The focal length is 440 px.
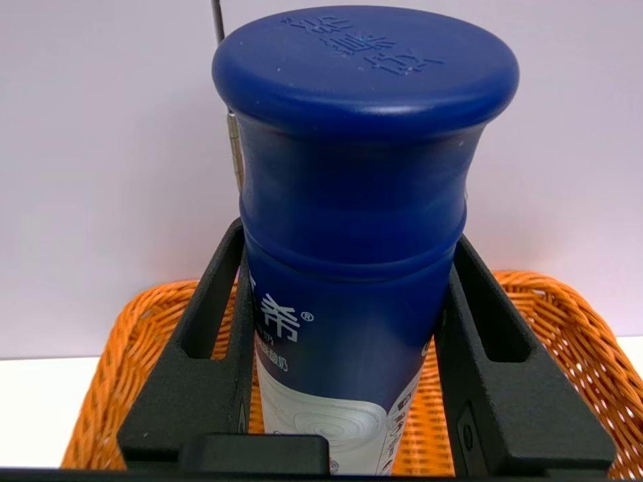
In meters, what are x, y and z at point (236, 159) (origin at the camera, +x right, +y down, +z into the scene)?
(-0.047, -0.045, 0.239)

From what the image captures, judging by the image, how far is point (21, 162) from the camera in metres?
0.23

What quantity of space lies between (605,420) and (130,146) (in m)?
0.30

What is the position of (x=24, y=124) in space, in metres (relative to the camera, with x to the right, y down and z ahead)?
(-0.156, -0.061, 0.220)

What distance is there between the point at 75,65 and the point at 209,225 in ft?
0.37

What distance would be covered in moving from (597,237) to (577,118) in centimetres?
9.7

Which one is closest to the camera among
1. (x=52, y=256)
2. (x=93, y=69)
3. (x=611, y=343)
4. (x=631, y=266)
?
(x=93, y=69)

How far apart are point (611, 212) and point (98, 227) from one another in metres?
0.32

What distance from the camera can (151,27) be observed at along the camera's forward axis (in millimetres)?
196

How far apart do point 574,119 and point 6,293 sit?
1.241ft

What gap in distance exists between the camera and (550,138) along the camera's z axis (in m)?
0.24

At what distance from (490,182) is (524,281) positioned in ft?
0.25

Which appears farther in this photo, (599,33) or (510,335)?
(599,33)

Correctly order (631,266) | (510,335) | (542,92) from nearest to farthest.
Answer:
(510,335) → (542,92) → (631,266)

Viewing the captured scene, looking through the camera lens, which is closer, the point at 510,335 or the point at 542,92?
the point at 510,335

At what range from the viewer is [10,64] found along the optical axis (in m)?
0.20

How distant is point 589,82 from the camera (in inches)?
8.84

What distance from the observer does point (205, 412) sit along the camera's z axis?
67mm

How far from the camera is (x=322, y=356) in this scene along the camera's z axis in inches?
3.60

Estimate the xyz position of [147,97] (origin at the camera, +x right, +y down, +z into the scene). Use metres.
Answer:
(-0.088, -0.073, 0.215)

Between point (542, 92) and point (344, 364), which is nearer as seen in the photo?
point (344, 364)

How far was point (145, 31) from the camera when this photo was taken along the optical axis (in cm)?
19.7

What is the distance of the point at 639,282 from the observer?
326mm
